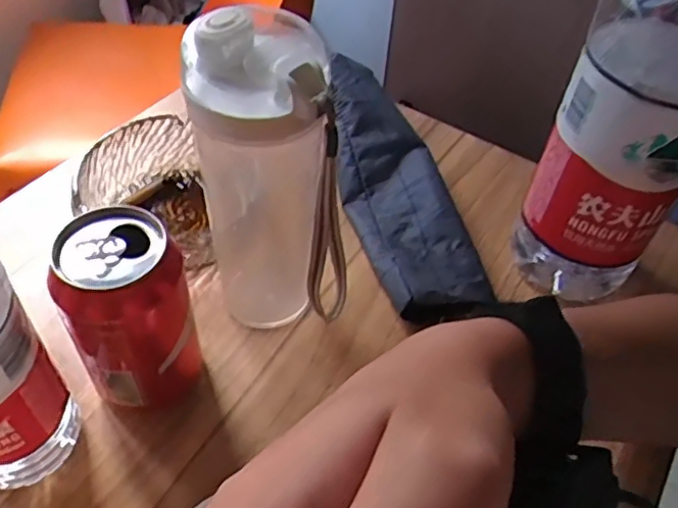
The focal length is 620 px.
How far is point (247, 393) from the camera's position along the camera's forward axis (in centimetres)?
38.0

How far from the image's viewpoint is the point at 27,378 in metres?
0.285

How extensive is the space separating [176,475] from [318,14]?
1565 mm

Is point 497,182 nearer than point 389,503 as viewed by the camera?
No

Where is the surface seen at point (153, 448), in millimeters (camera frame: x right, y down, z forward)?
(-106, 111, 356)

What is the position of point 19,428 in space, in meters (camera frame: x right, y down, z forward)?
(-0.151, 0.083, 0.295)

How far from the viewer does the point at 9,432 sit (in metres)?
0.290

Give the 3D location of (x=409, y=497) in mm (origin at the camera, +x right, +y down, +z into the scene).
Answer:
(14, 47, 122)

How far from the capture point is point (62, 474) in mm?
340

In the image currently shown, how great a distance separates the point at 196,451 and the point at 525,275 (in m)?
0.254

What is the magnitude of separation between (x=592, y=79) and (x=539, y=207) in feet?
0.306

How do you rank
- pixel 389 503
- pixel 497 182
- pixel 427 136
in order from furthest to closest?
pixel 427 136, pixel 497 182, pixel 389 503

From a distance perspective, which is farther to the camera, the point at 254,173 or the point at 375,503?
the point at 254,173

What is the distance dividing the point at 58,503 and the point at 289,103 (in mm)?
243

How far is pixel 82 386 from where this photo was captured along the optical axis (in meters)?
0.373

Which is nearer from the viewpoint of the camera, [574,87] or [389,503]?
[389,503]

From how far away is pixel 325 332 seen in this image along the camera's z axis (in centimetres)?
40.8

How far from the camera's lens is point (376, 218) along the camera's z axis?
468 millimetres

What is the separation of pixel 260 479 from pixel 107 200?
0.390 meters

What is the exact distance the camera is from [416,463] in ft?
0.420

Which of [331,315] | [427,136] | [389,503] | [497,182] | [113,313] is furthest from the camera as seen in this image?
[427,136]

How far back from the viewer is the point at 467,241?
0.446 m

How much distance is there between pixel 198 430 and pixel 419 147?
273 mm
